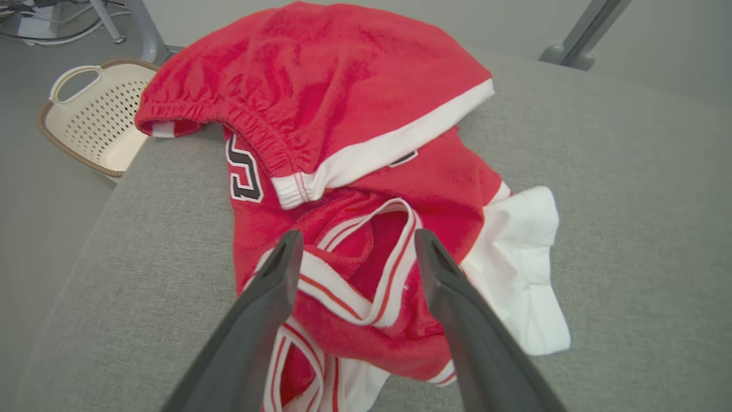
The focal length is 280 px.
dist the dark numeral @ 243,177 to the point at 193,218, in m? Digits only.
0.050
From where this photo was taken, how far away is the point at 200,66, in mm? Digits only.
230
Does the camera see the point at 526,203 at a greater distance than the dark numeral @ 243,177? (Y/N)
N
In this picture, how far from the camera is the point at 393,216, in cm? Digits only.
16.0
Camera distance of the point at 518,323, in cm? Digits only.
16.2
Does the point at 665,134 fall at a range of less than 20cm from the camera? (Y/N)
N
